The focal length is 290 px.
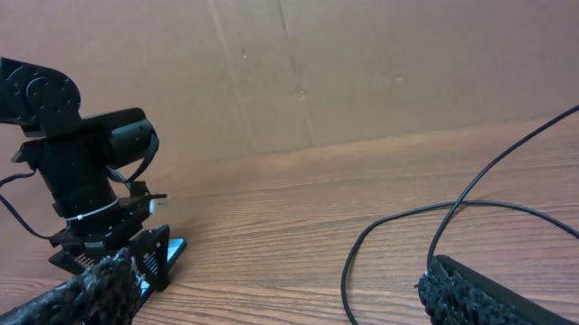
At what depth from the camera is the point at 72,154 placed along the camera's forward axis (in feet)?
1.06

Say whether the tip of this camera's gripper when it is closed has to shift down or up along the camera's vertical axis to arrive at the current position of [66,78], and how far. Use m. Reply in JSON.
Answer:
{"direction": "up", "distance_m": 0.123}

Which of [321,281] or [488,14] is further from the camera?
[488,14]

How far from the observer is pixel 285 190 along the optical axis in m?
0.52

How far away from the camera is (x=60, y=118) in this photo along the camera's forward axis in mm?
302

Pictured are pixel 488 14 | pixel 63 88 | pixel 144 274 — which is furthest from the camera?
pixel 488 14

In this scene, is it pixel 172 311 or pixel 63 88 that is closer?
pixel 63 88

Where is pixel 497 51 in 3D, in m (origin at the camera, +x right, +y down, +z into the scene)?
(0.360, -0.187, 0.497)

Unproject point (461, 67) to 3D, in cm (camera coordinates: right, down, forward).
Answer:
(31.3, -16.8, 52.1)

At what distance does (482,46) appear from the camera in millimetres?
500

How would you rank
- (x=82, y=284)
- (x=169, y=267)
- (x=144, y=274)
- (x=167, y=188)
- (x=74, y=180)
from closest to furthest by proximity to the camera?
(x=82, y=284), (x=74, y=180), (x=144, y=274), (x=169, y=267), (x=167, y=188)

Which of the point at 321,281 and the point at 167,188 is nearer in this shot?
the point at 321,281

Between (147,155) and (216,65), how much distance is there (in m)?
0.33

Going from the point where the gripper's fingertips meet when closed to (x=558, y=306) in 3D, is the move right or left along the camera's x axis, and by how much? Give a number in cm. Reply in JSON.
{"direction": "right", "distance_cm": 21.9}

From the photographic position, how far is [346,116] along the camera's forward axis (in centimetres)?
61.7

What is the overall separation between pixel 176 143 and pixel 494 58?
0.71 m

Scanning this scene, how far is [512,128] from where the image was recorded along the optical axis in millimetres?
508

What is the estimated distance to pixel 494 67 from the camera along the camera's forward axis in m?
0.51

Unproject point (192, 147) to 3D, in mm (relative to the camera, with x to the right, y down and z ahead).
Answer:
(-244, -35, 759)

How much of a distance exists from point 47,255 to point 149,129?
1.231ft

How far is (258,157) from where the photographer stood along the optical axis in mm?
698

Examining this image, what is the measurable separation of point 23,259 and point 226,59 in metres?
0.56

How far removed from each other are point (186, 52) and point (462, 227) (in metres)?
0.61

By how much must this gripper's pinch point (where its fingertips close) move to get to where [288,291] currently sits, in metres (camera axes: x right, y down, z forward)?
(0.002, 0.108, 0.225)

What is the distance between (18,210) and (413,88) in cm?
106.9

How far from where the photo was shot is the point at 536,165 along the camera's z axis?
399 millimetres

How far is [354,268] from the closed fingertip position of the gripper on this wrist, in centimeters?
25.6
